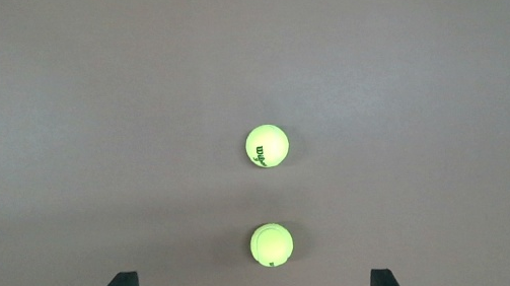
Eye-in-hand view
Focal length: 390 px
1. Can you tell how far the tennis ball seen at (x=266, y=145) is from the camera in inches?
23.5
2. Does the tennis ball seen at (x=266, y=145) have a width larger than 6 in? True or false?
False.
